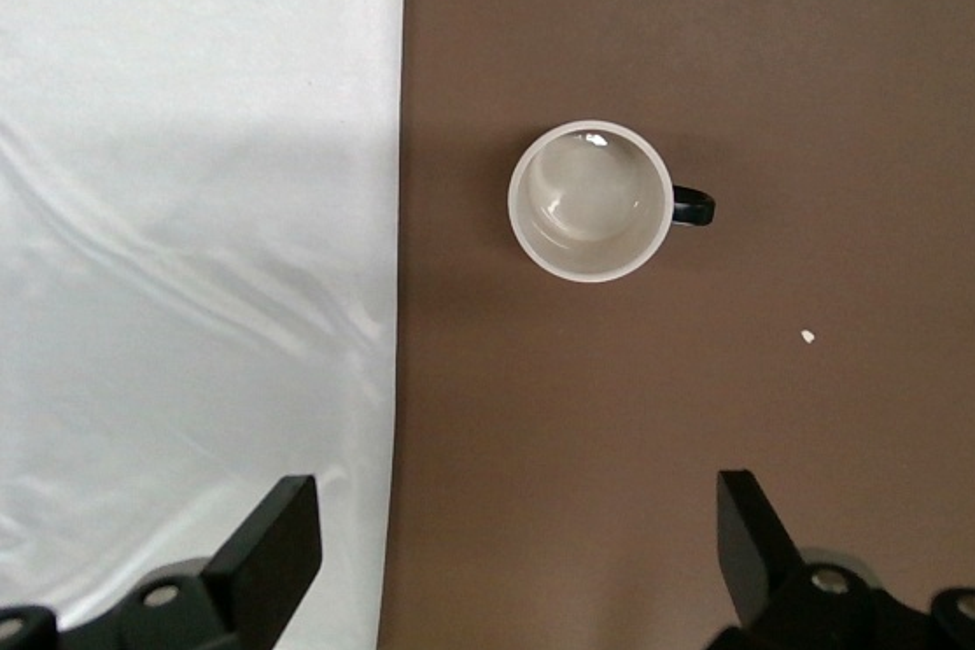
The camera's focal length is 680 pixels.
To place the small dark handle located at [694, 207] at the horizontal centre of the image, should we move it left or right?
left
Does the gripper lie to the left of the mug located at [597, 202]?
yes
